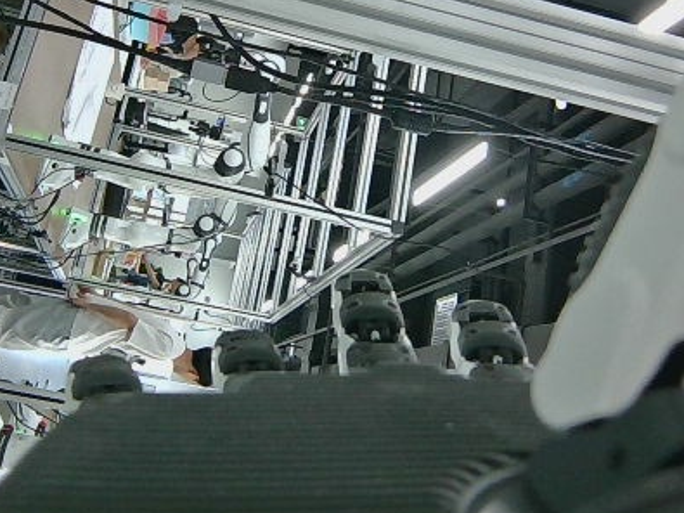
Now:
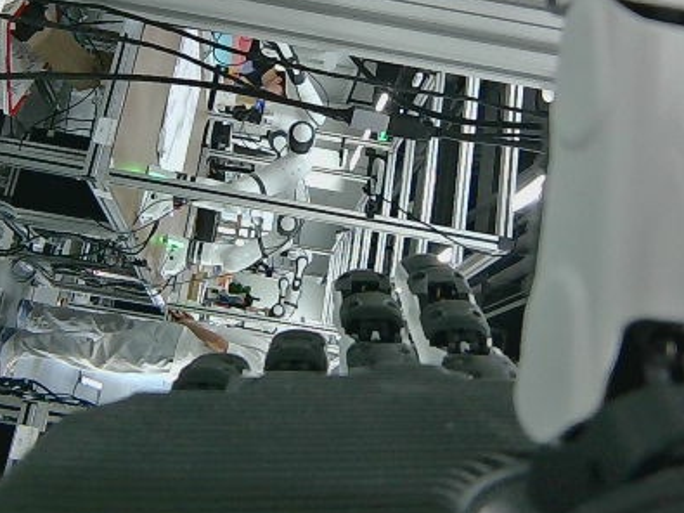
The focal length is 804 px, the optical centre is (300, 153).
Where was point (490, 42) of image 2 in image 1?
[324, 6]
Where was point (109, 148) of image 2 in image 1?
[8, 112]
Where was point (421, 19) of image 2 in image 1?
out of view
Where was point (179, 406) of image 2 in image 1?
on the gripper
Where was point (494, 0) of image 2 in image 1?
out of view
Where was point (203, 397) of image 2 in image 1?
on the gripper
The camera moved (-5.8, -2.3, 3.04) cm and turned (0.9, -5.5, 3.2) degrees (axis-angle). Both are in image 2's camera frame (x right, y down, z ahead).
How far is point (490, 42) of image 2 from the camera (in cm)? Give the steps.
Match in image 1: (324, 6)
Lens distortion: small
Without the rotation = (324, 6) rotated by (-0.9, 5.5, -3.2) degrees = (394, 15)
Disparity in x = 394 - 490 = -96 px
Pixels from centre = 394 - 300 = 94 px
Depth = (focal length · move right - pixels from centre · move ahead) / disparity = (804 · (-5.8) - 94 · 3.04) / (-96) = (-4663.2 - 285.76) / (-96) = -4948.96 / (-96) = 51.6 cm
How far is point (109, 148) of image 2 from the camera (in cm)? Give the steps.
Match in image 1: (8, 112)
Lens distortion: small
Without the rotation = (8, 112) rotated by (-0.9, 5.5, -3.2) degrees = (91, 139)
Disparity in x = 91 - 109 = -18 px
Pixels from centre = 91 - 300 = -209 px
Depth = (focal length · move right - pixels from centre · move ahead) / disparity = (804 · (-5.8) - (-209) · 3.04) / (-18) = (-4663.2 - (-635.36)) / (-18) = -4027.84 / (-18) = 223.8 cm
